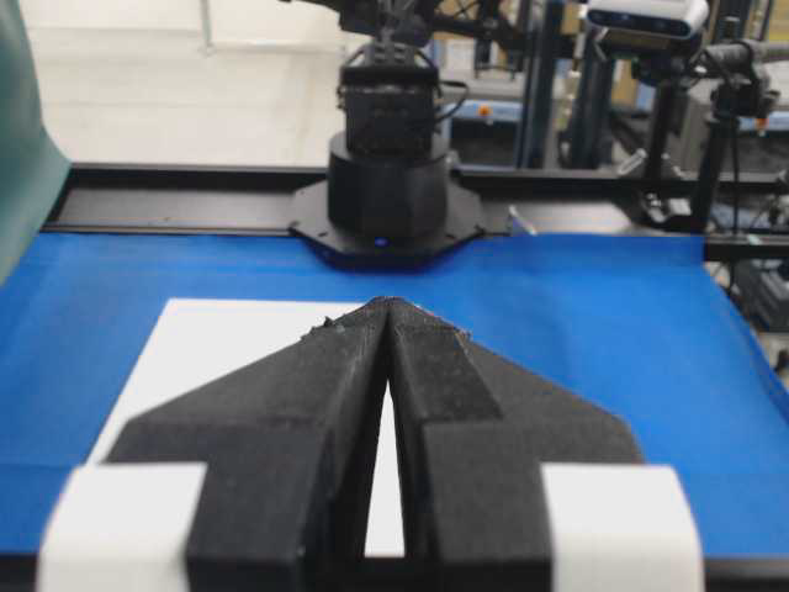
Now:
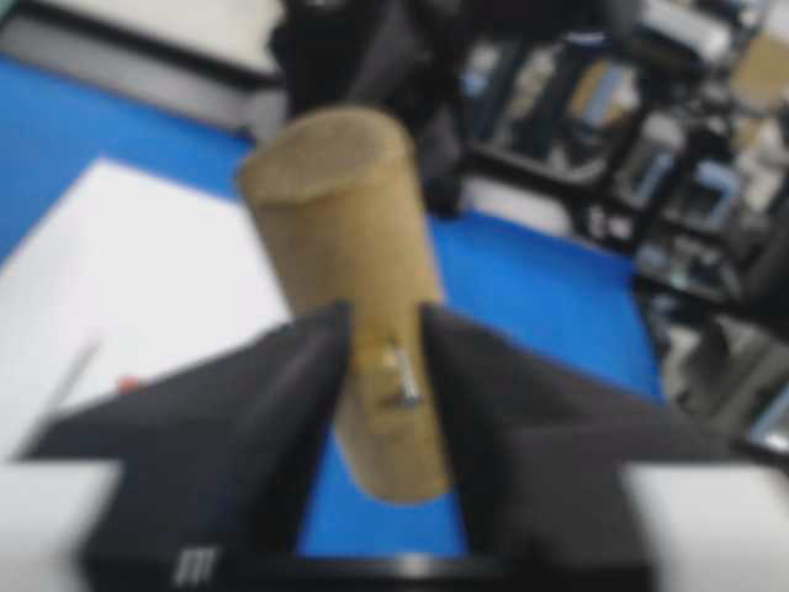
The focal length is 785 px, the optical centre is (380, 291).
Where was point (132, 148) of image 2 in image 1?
[200, 278]
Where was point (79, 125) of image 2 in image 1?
[149, 272]
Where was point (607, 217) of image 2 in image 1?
[664, 200]
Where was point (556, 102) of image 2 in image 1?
[597, 101]
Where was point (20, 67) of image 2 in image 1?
[87, 238]
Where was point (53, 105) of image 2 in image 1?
[123, 262]
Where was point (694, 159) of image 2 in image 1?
[732, 119]
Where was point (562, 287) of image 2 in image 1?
[637, 282]
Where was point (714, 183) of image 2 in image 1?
[785, 125]
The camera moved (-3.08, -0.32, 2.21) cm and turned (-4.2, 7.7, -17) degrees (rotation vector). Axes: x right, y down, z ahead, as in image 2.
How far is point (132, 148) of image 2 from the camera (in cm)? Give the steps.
Same point in image 1: (200, 278)
Lens distortion: small
With the camera's turn undone = (200, 278) rotated by (4.2, -7.7, 17) degrees = (106, 149)
Disparity in x = 106 - 132 = -26 px
Pixels from centre = 106 - 380 = -274 px
Depth = (focal length · move right - pixels from centre · move ahead) / disparity = (785 · (-3.08) - (-274) · 2.21) / (-26) = (-2417.8 - (-605.54)) / (-26) = -1812.26 / (-26) = 69.7 cm
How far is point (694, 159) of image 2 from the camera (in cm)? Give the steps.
Same point in image 1: (732, 119)
Lens distortion: small
With the camera's turn undone = (732, 119) rotated by (4.2, -7.7, 17) degrees = (658, 161)
Disparity in x = 658 - 694 = -36 px
Pixels from centre = 658 - 380 = 278 px
Depth = (focal length · move right - pixels from centre · move ahead) / disparity = (785 · (-3.08) - 278 · 2.21) / (-36) = (-2417.8 - 614.38) / (-36) = -3032.18 / (-36) = 84.2 cm
